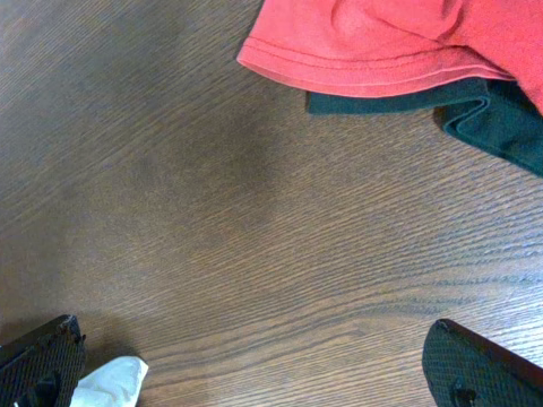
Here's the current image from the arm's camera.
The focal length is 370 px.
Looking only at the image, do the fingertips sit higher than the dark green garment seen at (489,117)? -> No
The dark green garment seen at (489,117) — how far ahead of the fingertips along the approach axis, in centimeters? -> 11.8
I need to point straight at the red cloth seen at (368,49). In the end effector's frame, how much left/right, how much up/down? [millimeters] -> 64 to the right; 64 up
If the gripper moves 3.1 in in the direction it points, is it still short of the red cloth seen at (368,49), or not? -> Yes
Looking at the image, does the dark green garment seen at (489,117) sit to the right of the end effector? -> Yes
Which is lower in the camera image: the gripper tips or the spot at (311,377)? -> The spot at (311,377)
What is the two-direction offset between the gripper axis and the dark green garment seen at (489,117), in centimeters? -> 12.1 to the right; 3.3 up
